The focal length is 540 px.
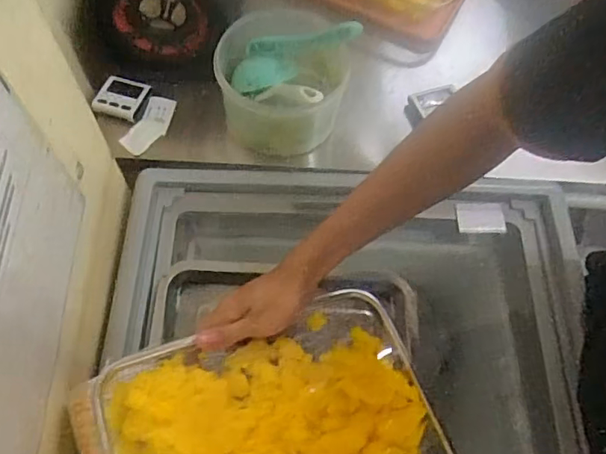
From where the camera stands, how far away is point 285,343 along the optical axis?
0.540 m

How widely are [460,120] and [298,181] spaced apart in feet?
0.965

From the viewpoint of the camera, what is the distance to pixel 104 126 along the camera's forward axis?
768 mm

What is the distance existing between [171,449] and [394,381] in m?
0.221

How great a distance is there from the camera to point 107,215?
62.3 centimetres

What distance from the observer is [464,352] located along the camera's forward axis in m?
0.910

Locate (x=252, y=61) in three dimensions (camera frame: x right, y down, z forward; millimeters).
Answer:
(-72, -233, 749)

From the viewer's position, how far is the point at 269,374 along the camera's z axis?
518 mm

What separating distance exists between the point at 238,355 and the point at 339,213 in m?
0.168

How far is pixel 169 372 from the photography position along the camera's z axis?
493mm

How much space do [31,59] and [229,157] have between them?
356mm

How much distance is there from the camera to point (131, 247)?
2.284 ft

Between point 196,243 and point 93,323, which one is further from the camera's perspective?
point 196,243

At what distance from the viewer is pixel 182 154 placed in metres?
0.765

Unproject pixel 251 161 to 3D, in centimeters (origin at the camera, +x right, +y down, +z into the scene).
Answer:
(-7.5, -9.3, 76.5)

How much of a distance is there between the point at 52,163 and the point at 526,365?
1.945 feet

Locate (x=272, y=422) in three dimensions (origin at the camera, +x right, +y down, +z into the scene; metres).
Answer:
(-0.029, 0.177, 0.496)

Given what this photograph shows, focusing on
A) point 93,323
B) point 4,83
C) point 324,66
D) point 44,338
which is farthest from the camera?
point 324,66

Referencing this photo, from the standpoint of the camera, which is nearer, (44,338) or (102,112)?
(44,338)

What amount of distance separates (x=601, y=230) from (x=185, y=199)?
594mm

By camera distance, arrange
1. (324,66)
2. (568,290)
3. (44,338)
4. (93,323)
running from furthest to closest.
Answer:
(324,66)
(568,290)
(93,323)
(44,338)

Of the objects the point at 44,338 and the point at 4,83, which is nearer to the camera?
the point at 4,83

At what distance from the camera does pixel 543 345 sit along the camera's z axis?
0.695m
